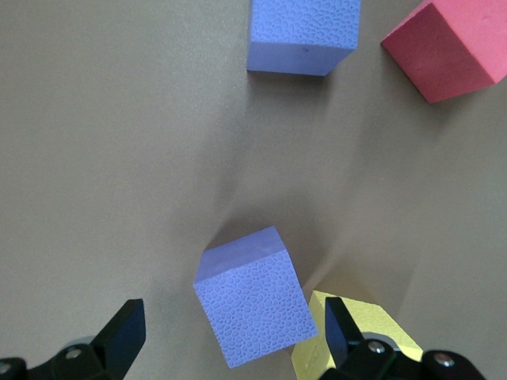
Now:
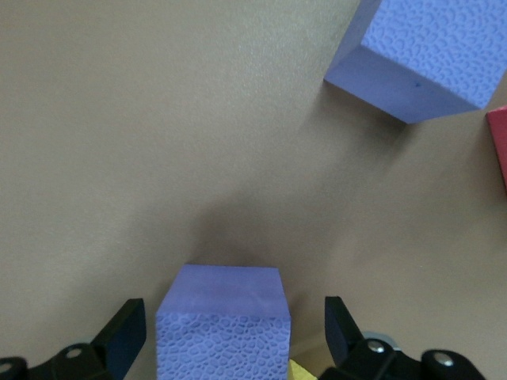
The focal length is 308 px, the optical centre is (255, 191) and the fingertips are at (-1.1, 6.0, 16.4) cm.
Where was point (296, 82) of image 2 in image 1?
[227, 81]
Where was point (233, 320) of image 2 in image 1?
[248, 268]
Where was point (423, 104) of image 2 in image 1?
[321, 59]
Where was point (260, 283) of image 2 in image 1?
[261, 239]
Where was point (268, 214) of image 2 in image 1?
[249, 188]
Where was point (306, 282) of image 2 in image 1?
[300, 226]
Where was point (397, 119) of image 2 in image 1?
[314, 76]
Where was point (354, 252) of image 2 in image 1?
[327, 188]
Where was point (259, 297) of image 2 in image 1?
[262, 247]
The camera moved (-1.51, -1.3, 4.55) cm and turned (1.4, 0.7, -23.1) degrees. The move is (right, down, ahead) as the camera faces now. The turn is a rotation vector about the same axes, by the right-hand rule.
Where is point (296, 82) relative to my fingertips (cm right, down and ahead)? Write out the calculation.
Match in image 1: (227, 81)
Lens distortion: small
With the camera's turn undone = (227, 81) rotated by (-1.4, -0.7, 23.1) degrees = (267, 86)
Shift in x = 267 − 296 = -29 px
Pixels from centre = 267 − 255 = 12 px
Depth = (focal length × move right − pixels from centre × move ahead) ÷ shift = (308 × (-1.51) − 12 × 4.55) ÷ (-29) = (-465.08 − 54.6) ÷ (-29) = -519.68 ÷ (-29) = 17.9 cm
Right of the camera = (x − centre x) × depth ÷ focal length = (296 − 255) × 17.9 ÷ 308 = 2.4 cm
Down from the camera = (y − centre y) × depth ÷ focal length = (82 − 191) × 17.9 ÷ 308 = -6.3 cm
From the fingertips = (right, down, depth) − fingertips = (2.4, -6.3, 17.9) − (-1.1, 6.0, 16.4) = (3.5, -12.3, 1.5) cm
Between the fingers? no
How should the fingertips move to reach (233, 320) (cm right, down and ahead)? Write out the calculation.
Match in image 1: (248, 268)
Lens distortion: small
With the camera's turn undone = (248, 268) rotated by (-1.4, -0.7, 23.1) degrees = (213, 266)
Shift in y = 266 − 320 = -54 px
Pixels from centre = 266 − 191 = 75 px
Depth = (focal length × move down − pixels from centre × move ahead) ÷ shift = (308 × (-1.3) − 75 × 4.55) ÷ (-54) = (-400.4 − 341.25) ÷ (-54) = -741.65 ÷ (-54) = 13.7 cm
Right of the camera = (x − centre x) × depth ÷ focal length = (233 − 255) × 13.7 ÷ 308 = -1.0 cm
Down from the camera = (y − centre y) × depth ÷ focal length = (320 − 191) × 13.7 ÷ 308 = 5.7 cm
From the fingertips = (right, down, depth) − fingertips = (-1.0, 5.7, 13.7) − (-1.1, 6.0, 16.4) = (0.1, -0.3, -2.7) cm
Between the fingers? maybe
